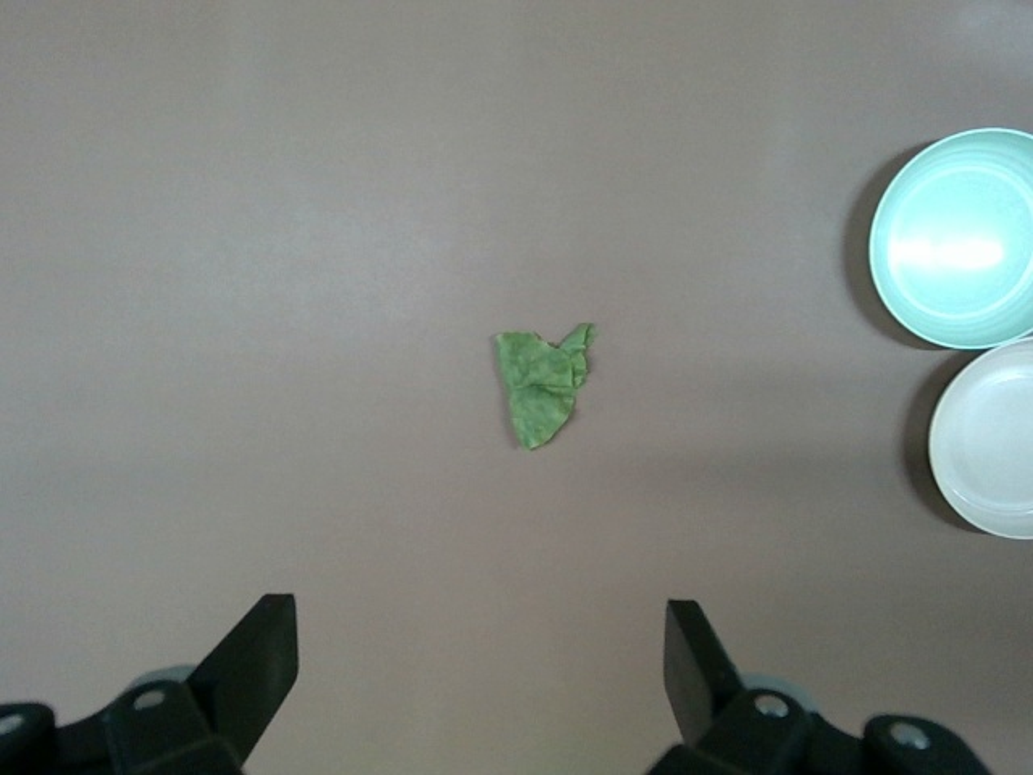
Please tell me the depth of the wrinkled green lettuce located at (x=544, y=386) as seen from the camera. 0.620 m.
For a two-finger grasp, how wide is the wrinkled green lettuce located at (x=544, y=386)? 0.079 m.
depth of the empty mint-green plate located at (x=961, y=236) 0.594 m.
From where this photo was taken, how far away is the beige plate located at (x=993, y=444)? 0.616 m.
